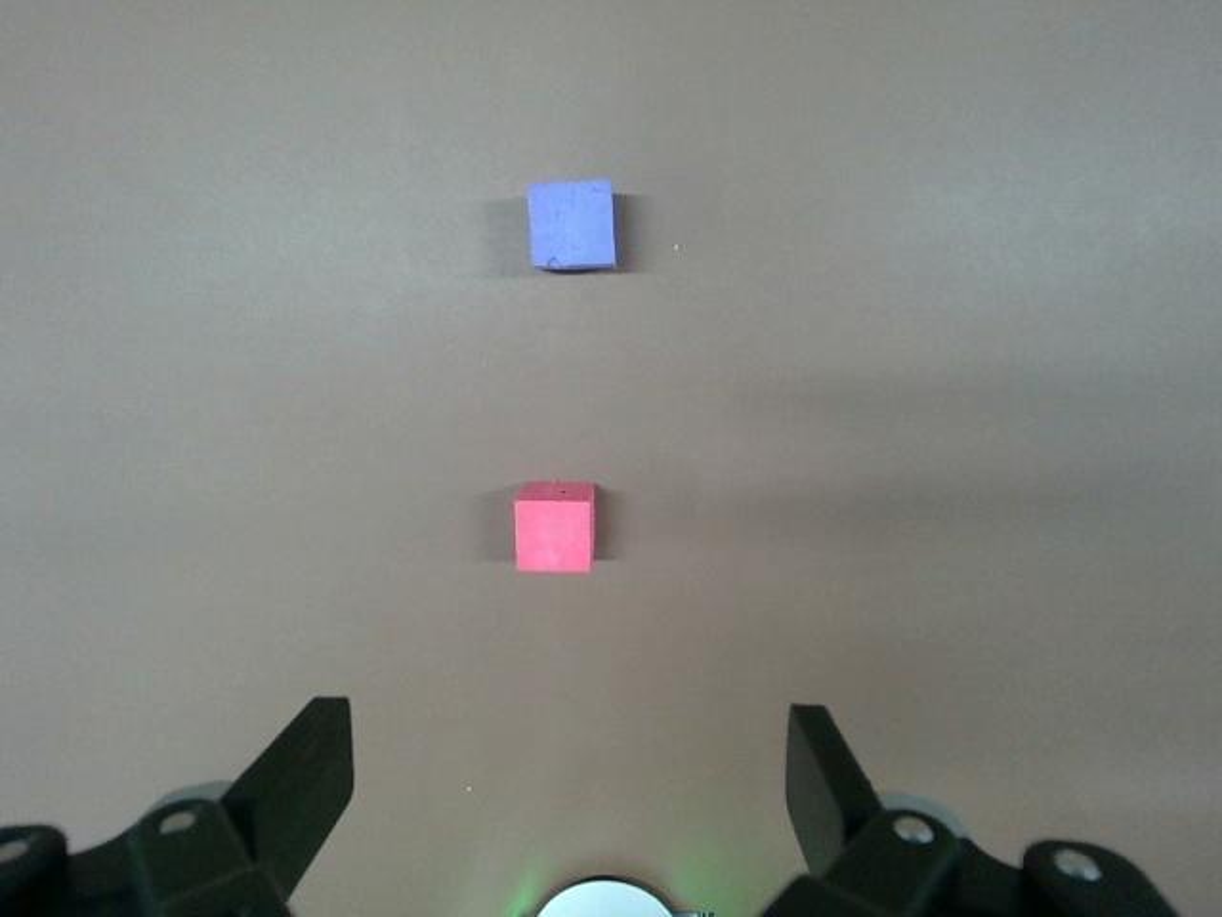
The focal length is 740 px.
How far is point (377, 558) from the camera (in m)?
0.658
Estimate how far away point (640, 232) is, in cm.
59.4
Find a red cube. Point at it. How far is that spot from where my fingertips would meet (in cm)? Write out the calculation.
Where the fingertips would meet: pixel (570, 746), depth ≈ 16.4 cm
Red cube: pixel (554, 526), depth ≈ 59.0 cm
Ahead = object depth - fingertip depth = 59.0 - 16.4 = 42.6 cm
Right of the fingertips ≈ -3.9 cm
Down from the fingertips ≈ -1.5 cm
Distance = √(ahead² + right² + down²) = √(42.6² + (-3.9)² + (-1.5)²) = 42.8 cm
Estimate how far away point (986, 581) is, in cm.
65.3
